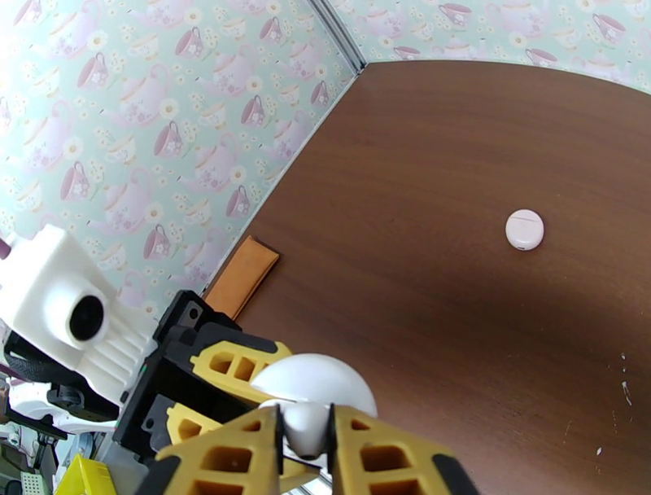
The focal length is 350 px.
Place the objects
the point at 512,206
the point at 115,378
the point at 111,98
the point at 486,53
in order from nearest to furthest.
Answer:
the point at 115,378, the point at 512,206, the point at 111,98, the point at 486,53

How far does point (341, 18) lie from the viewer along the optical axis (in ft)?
2.215

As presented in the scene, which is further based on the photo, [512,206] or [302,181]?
[302,181]

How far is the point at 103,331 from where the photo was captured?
11.0cm

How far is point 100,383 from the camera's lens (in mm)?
133

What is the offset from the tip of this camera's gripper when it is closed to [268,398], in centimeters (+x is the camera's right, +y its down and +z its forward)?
(-1.9, 0.9, 3.5)

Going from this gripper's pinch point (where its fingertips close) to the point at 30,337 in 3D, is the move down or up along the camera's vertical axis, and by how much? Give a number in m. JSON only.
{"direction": "up", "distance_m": 0.017}

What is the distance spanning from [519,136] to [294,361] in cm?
47.5

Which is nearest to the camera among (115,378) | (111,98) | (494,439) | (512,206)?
(115,378)

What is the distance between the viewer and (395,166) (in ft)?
1.681

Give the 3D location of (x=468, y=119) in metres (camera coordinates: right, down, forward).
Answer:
(0.253, -0.211, 0.479)

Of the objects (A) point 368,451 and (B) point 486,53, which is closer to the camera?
(A) point 368,451

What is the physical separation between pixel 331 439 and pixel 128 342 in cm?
12.1

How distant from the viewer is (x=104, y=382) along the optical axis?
0.441 feet

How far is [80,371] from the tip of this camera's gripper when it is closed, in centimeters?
11.6

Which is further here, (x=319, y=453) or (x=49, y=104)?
(x=49, y=104)

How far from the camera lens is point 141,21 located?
0.440m

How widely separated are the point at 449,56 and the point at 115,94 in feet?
2.186

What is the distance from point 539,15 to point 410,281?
1.744 feet

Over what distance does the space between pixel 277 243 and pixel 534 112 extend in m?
0.478

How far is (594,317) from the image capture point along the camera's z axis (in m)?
0.249

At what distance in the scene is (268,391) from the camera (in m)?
0.116

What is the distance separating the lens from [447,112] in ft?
1.675

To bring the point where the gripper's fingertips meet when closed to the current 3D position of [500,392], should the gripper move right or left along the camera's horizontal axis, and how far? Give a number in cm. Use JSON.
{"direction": "right", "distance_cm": 18.6}

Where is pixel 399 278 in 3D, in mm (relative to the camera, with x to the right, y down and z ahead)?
(107, 35, 410)

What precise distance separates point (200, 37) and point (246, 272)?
1.478ft

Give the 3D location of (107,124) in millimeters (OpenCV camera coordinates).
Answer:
(-345, -210, 467)
